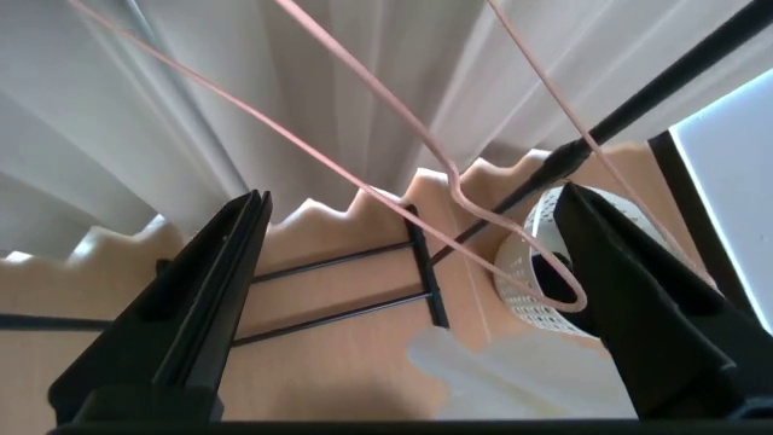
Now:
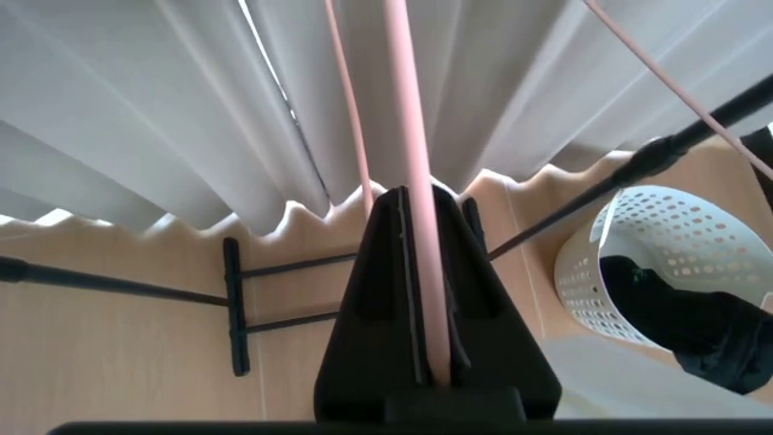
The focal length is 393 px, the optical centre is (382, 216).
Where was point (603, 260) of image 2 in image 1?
[534, 258]
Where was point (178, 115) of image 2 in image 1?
[91, 133]
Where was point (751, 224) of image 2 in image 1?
[660, 215]
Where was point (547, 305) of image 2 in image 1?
[489, 304]
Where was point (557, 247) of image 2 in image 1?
[495, 247]
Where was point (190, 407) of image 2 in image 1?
out of view
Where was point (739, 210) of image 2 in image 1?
[650, 204]
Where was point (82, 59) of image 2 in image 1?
out of view
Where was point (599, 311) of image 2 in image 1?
[535, 306]
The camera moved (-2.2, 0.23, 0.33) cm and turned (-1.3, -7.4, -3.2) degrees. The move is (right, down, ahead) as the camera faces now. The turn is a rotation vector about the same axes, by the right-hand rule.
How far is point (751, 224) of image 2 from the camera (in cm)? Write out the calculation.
Same point in image 1: (660, 215)
Lens distortion: small
With the camera's turn undone = (660, 215) rotated by (1.3, 7.4, 3.2) degrees = (744, 224)
Shift in x = 744 - 751 = -7 px, too small to triangulate
Depth by eye ≈ 116.2 cm
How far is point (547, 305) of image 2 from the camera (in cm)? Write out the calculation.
Same point in image 1: (489, 304)
Lens distortion: small
With the camera's turn undone = (489, 304) rotated by (1.3, 7.4, 3.2) degrees = (540, 306)
Shift in x = 540 - 547 = -7 px, too small to triangulate
Depth by eye ≈ 112.8 cm
